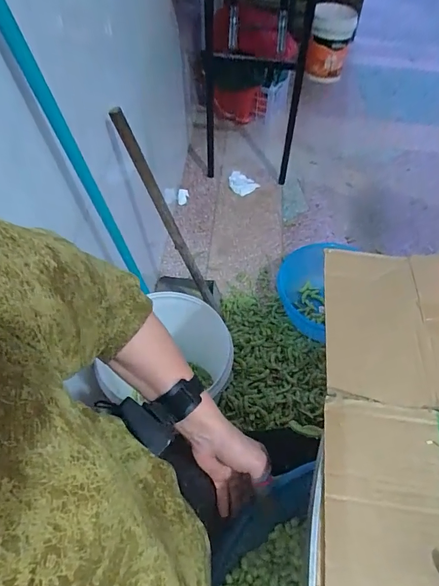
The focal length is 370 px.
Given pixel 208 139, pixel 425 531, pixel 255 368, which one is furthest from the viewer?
pixel 208 139

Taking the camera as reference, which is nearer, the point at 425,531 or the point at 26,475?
the point at 26,475

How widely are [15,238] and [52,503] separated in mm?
173

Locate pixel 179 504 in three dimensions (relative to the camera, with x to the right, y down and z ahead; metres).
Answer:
(-0.041, 0.218, 0.357)

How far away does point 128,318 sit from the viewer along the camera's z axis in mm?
386

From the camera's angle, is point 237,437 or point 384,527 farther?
point 237,437

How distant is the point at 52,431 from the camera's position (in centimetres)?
20.6

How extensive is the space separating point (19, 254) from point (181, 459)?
317 mm

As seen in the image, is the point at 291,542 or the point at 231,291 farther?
the point at 231,291

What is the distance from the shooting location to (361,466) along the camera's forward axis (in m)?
0.321

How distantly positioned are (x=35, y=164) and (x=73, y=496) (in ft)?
2.103

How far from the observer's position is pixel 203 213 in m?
1.800

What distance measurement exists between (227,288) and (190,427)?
43.10 inches

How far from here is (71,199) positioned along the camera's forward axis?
75.5cm

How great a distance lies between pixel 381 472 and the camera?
0.318 metres

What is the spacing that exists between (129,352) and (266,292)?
1117mm

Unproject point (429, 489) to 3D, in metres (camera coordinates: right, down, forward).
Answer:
(0.193, 0.181, 0.308)

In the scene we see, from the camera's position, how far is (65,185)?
731mm

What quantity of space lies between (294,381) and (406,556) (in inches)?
33.35

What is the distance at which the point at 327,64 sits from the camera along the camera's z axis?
233.1 cm

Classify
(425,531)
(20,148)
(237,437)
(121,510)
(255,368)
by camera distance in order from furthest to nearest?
(255,368)
(20,148)
(237,437)
(425,531)
(121,510)

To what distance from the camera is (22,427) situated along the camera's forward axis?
0.191 metres

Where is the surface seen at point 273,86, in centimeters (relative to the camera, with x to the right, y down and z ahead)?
(28.2, -101.4, 202.1)
